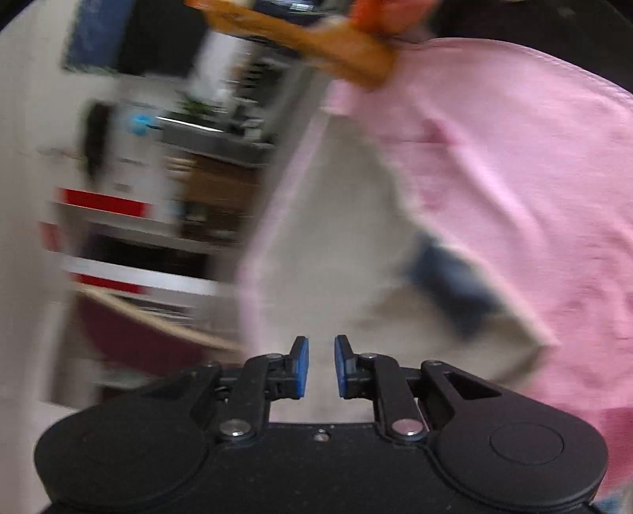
> Pixel (425, 151) or the pink garment at (514, 178), farther from camera?
Looks like pixel (425, 151).
> Tell me the distance between the camera and pixel (374, 196).
Somewhere near 12.8 inches.
> camera to pixel (439, 342) distance pls
Pixel (439, 342) sits about 8.5 inches away.
> What is the distance between the camera and pixel (558, 232)?
Depth: 5.6 inches.
> Estimate the distance from the camera to pixel (139, 165).
86.7 inches.
> what depth is pixel (226, 295) at
Its depth is about 114.6 inches.
> Could you tell me how far apart the pink garment at (514, 178) and pixel (226, 295) really are?
It's about 117.1 inches.
